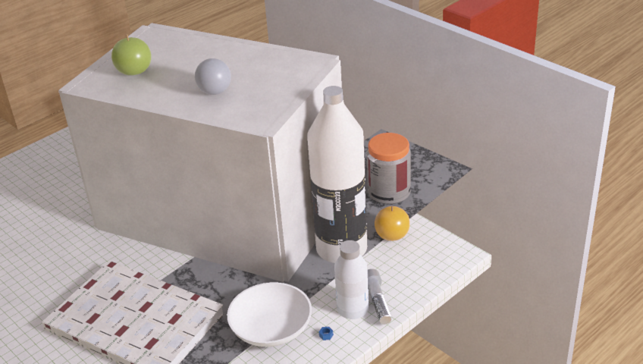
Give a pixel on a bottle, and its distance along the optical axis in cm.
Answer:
[351, 281], 136.5 cm

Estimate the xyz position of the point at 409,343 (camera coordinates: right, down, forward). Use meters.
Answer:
(0.228, 0.418, 2.330)

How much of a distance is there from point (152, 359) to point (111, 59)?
1.710ft

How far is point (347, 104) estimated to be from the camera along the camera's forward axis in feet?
6.966

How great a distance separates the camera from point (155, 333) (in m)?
1.386

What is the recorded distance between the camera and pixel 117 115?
1.431 meters

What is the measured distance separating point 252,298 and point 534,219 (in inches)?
26.91

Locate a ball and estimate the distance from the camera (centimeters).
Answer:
(212,76), 138.6 centimeters

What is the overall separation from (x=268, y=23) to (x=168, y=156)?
2.817 ft

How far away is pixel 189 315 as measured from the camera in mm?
1413

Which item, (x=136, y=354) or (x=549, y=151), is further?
(x=549, y=151)

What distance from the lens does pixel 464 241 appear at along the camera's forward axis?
1.546m

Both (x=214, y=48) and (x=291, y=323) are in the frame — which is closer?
(x=291, y=323)

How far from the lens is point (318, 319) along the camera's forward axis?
4.646ft

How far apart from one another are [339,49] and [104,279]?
2.720ft

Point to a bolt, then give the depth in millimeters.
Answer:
[377, 296], 1416 millimeters

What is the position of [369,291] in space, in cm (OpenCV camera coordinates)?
(7.7, 17.4, 143.6)

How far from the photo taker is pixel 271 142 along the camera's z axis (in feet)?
4.350

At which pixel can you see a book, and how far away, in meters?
[133, 317], 1.417 meters

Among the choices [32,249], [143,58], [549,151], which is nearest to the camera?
[143,58]

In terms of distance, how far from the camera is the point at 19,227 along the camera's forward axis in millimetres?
1646
